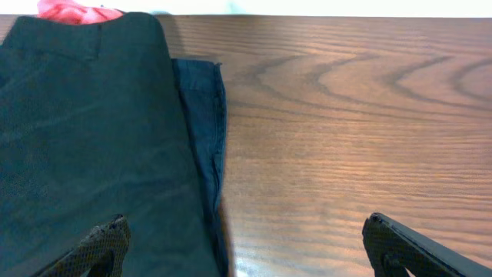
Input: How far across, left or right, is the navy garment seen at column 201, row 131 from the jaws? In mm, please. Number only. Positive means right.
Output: -52
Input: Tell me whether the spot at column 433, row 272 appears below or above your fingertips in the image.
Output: Below.
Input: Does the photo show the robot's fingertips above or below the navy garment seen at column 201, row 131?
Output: Below.
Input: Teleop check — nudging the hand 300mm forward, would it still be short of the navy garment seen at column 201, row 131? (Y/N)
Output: N.
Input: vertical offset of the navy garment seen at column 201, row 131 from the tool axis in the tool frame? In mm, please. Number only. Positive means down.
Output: 45
